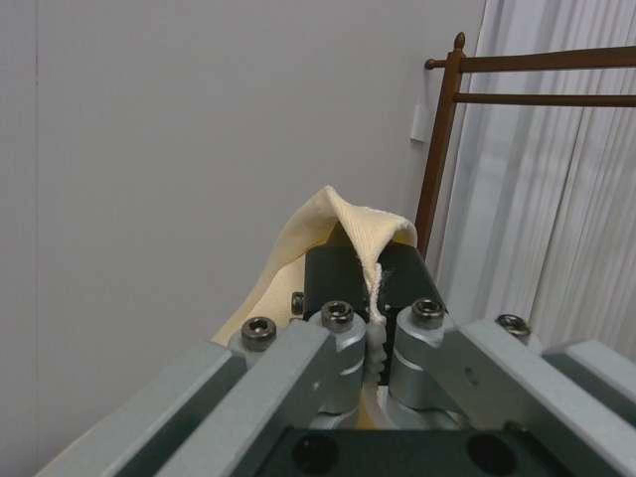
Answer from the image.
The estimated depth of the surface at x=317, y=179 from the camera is 31 inches.
